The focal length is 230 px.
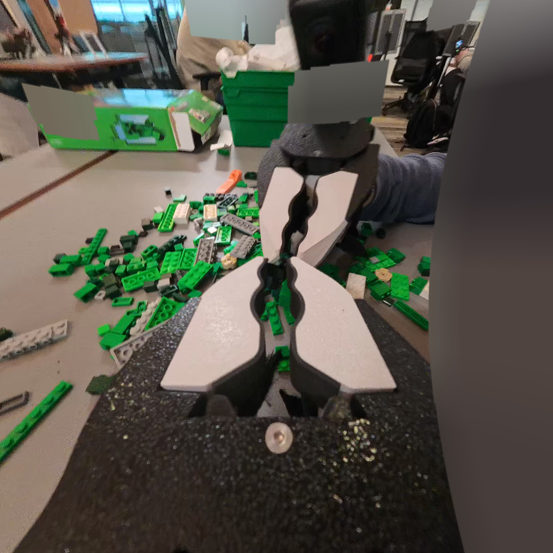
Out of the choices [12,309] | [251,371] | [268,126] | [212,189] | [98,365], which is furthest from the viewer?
[268,126]

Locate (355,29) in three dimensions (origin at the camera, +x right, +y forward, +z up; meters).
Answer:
(0.044, 0.129, 0.137)

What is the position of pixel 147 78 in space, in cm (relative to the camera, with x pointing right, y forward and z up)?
(-213.4, 383.3, 326.7)

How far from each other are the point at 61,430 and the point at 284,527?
6.81 inches

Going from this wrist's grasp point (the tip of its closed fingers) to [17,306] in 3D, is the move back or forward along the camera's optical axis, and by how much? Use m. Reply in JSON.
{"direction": "forward", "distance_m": 0.060}

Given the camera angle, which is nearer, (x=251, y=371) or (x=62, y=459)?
(x=251, y=371)

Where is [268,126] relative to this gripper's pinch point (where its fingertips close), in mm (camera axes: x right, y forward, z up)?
(-16, 332, 300)

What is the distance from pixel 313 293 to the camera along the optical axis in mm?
99

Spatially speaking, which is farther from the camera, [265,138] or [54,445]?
[265,138]

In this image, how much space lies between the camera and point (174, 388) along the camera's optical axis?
0.206 ft

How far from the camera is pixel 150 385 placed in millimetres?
63

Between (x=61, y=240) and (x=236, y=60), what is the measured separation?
0.422 meters

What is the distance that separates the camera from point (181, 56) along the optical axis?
173.0 centimetres

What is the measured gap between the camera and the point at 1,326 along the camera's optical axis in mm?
190

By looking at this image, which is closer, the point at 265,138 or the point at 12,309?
the point at 12,309

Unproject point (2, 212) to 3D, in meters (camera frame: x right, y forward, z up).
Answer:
(-0.368, 0.311, 0.086)

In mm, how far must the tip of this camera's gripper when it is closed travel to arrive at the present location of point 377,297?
118

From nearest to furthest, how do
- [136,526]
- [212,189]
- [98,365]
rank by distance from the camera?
[136,526] → [98,365] → [212,189]

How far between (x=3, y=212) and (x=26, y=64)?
2249mm

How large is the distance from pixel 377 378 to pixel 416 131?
3375 mm

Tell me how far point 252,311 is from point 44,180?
505 millimetres

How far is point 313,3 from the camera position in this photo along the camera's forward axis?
121 millimetres

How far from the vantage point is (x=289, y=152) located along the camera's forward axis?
0.609 ft

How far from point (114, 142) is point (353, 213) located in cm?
54.3

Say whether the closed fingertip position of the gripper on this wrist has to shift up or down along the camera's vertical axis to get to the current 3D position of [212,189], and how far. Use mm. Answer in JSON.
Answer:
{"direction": "up", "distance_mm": 130}

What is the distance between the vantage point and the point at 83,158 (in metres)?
0.452

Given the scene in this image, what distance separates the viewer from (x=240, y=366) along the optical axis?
68 millimetres
